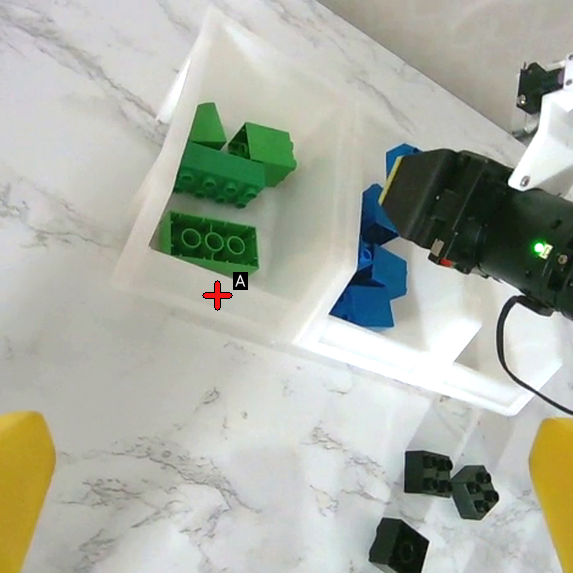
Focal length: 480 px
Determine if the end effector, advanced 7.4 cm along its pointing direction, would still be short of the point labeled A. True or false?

True

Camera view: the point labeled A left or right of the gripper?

left

